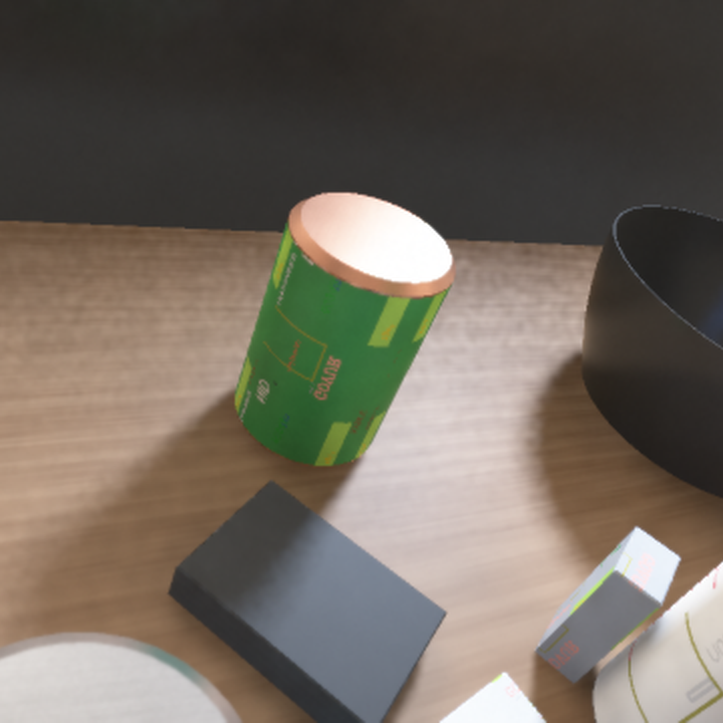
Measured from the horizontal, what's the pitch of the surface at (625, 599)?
90 deg
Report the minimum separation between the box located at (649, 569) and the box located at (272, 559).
4.7 centimetres
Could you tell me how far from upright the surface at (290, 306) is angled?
0 deg
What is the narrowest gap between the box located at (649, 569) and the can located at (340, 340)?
11.1 centimetres
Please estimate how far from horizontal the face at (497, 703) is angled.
0 deg
